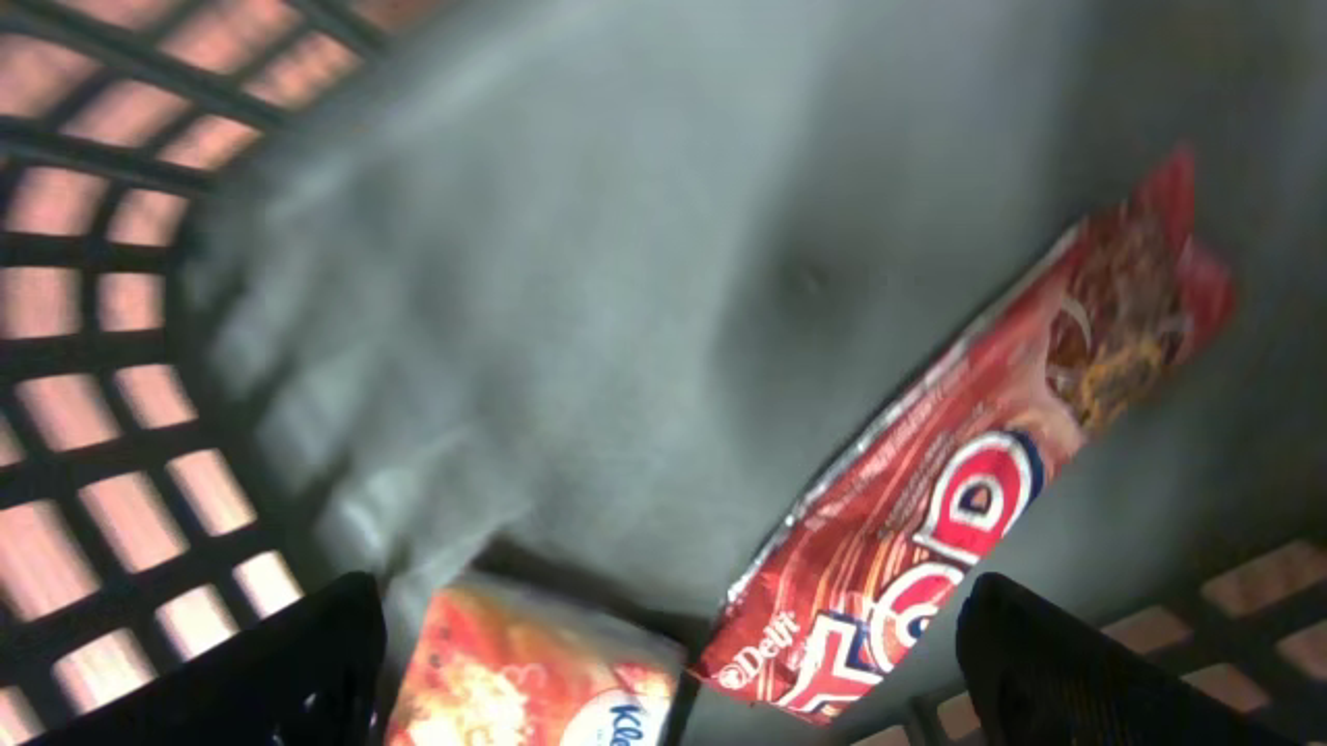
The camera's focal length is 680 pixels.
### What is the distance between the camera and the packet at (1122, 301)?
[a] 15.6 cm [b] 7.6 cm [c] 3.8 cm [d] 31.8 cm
a

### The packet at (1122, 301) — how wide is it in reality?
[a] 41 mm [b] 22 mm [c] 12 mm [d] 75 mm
a

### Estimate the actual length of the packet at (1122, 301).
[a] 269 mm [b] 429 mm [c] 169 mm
c

